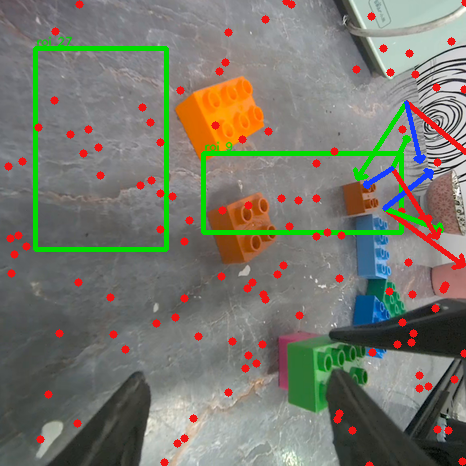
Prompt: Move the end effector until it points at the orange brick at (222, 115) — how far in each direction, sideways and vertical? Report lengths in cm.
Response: Left by 0.8 cm; up by 7.0 cm

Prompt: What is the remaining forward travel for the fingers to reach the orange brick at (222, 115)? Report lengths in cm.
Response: Approximately 10.2 cm

